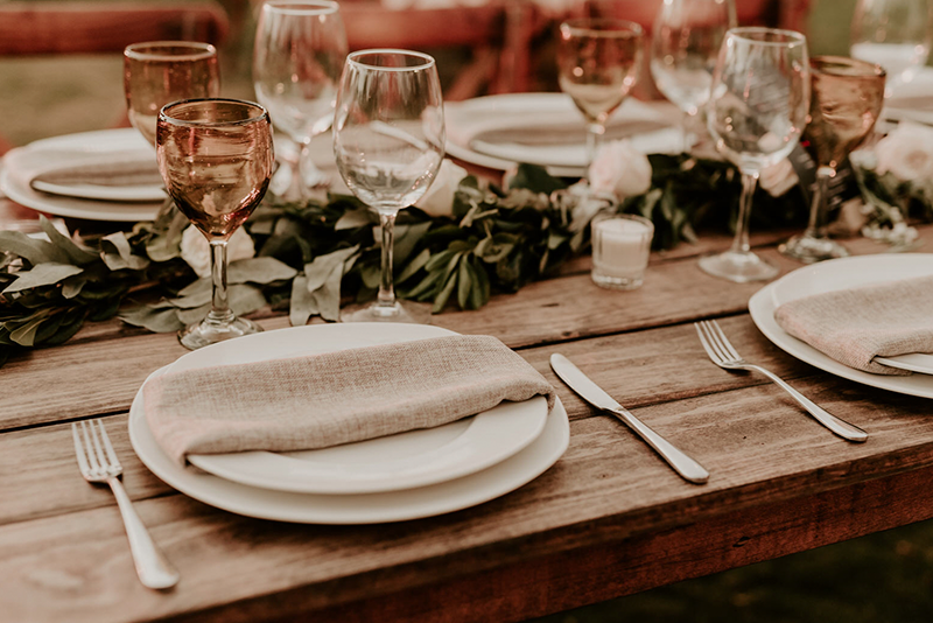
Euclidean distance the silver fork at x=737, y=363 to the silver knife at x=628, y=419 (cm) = 13.2
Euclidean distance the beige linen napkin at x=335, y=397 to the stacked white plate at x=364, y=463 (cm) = 6.6
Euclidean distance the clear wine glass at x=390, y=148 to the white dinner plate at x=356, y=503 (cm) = 30.3
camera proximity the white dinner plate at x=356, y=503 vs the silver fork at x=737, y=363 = white dinner plate
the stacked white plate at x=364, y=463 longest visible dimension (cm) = 24.2
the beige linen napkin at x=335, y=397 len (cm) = 23.6
